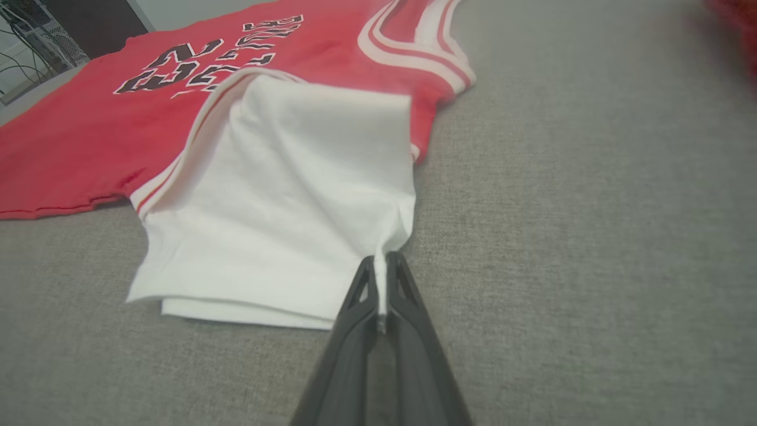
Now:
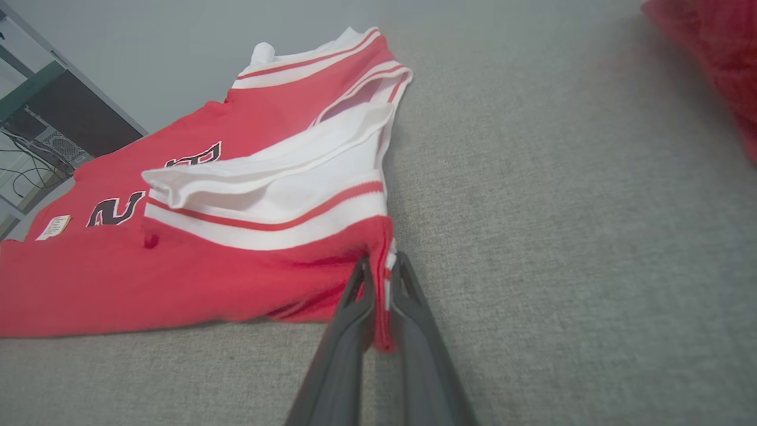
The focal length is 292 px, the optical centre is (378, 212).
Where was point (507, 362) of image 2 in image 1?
[563, 194]
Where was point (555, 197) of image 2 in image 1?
[607, 100]
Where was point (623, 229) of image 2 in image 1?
[660, 124]
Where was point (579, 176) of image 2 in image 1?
[628, 89]
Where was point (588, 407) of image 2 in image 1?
[627, 223]
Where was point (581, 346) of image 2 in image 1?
[623, 188]
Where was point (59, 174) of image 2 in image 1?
[53, 72]
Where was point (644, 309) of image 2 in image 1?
[673, 170]
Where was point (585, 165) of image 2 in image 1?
[633, 83]
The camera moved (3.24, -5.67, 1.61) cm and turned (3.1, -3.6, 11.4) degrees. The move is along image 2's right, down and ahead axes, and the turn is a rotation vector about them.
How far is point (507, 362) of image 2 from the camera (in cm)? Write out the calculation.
Match in image 1: (563, 194)
Lens distortion: small
Corrected for the turn = (563, 194) rotated by (-3.1, 3.6, -11.4) degrees = (583, 170)
Disparity in y = 170 − 362 = -192 px
Pixels from centre = 170 − 212 = -42 px
Depth = (focal length × move down − pixels from centre × move ahead) / disparity = (292 × (-5.67) − (-42) × 1.61) / (-192) = (-1655.64 − (-67.62)) / (-192) = -1588.02 / (-192) = 8.3 cm
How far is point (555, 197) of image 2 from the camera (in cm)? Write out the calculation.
Match in image 1: (607, 100)
Lens distortion: small
Corrected for the turn = (607, 100) rotated by (-3.1, 3.6, -11.4) degrees = (606, 67)
Disparity in y = 67 − 197 = -130 px
Pixels from centre = 67 − 212 = -145 px
Depth = (focal length × move down − pixels from centre × move ahead) / disparity = (292 × (-5.67) − (-145) × 1.61) / (-130) = (-1655.64 − (-233.45)) / (-130) = -1422.19 / (-130) = 10.9 cm
